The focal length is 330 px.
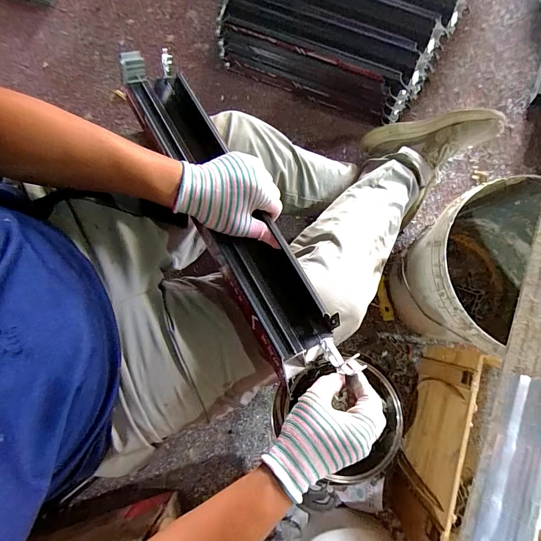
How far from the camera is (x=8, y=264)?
28.7 centimetres

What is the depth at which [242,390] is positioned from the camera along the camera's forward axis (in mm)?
438

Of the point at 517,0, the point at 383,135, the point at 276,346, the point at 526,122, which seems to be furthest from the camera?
the point at 517,0

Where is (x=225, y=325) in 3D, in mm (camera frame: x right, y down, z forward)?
(-59, 72, 430)

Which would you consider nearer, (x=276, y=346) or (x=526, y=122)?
(x=276, y=346)

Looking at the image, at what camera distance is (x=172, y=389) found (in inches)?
16.08

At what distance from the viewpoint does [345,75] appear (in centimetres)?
79.4

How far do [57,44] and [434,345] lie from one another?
1358 millimetres

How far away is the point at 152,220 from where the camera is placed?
0.469 meters

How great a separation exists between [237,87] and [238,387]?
879 mm

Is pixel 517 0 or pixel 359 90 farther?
pixel 517 0

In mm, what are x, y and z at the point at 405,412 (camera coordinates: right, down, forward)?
(312, 326, 755)

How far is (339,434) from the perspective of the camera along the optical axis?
33.7cm

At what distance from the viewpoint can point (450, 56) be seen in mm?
983

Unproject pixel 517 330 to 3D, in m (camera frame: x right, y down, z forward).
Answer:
(0.355, 0.086, 0.471)

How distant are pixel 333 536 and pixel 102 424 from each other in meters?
0.510

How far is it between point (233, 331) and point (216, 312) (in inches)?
1.34

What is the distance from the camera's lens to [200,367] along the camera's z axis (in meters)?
0.417

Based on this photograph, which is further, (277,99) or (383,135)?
(277,99)

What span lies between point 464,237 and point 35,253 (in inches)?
33.46

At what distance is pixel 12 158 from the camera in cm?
34.9

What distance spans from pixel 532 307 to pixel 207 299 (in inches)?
18.20

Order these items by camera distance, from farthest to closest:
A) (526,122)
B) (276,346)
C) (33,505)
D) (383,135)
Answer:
1. (526,122)
2. (383,135)
3. (276,346)
4. (33,505)
